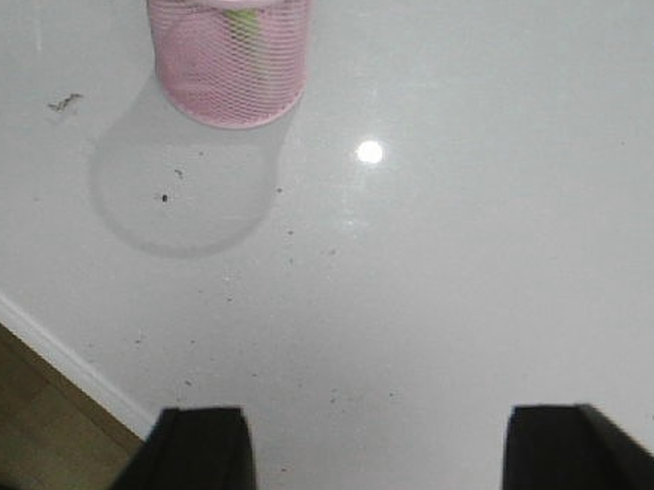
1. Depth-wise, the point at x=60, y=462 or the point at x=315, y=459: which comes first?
point at x=315, y=459
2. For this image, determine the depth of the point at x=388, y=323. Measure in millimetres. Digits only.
357
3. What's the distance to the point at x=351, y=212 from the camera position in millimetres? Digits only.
381
